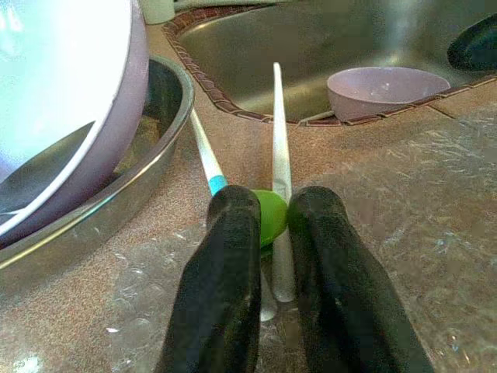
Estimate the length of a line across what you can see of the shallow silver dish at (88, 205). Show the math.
Real size ≈ 10.8 cm
Opposite edges: (21, 292), (189, 77)
Size in the image = √((189 - 21)² + (292 - 77)²) = 273 px
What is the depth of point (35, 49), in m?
0.15
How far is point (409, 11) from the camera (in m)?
0.47
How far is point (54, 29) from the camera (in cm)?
14.6
